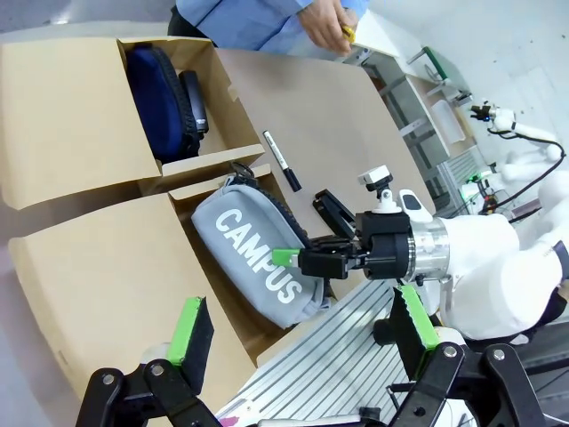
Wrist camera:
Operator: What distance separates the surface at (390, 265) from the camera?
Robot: About 0.386 m
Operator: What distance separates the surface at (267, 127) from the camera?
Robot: About 0.654 m
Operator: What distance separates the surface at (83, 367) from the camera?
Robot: About 0.222 m
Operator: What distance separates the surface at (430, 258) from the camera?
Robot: About 0.381 m
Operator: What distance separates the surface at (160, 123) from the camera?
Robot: About 0.423 m
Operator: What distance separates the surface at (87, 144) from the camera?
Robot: About 0.315 m
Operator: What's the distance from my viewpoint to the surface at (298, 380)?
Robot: About 0.657 m
